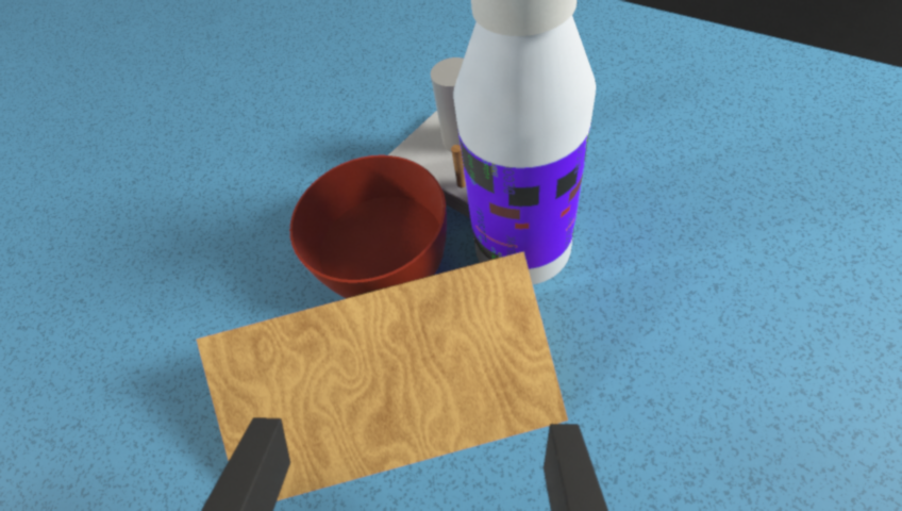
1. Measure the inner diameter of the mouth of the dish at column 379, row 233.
About 7.2 cm.
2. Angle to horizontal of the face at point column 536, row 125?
About 68 degrees.
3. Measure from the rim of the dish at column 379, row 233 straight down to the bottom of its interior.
About 2.7 cm.
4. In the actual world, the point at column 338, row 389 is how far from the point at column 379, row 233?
About 8.9 cm.
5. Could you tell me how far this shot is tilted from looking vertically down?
About 33 degrees.
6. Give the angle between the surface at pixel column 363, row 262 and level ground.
About 0 degrees.
